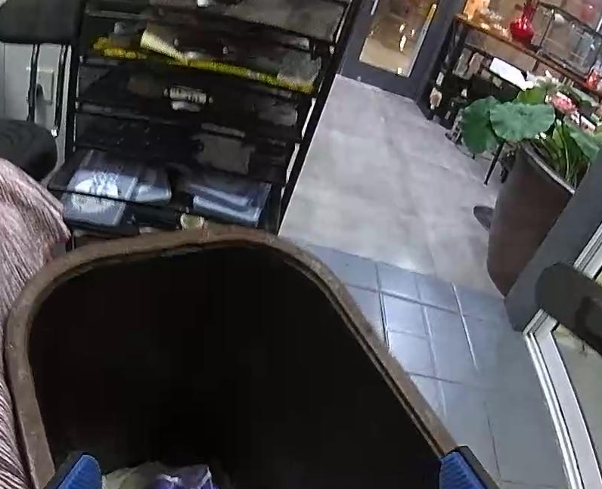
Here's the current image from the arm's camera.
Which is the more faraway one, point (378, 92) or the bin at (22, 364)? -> point (378, 92)
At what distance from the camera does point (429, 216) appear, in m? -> approx. 2.172 m
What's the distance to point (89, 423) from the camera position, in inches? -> approx. 13.4 in
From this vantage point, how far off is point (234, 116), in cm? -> approx. 61.8 cm
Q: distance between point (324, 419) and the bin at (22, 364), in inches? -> approx. 8.3 in
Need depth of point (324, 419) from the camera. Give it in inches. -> approx. 12.5 in
